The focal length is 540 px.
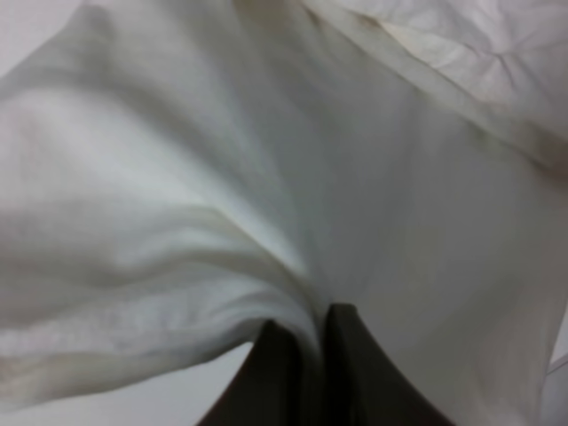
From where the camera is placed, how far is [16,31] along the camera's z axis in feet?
0.95

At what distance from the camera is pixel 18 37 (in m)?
0.29

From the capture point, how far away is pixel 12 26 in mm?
289

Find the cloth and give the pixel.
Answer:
(266, 177)
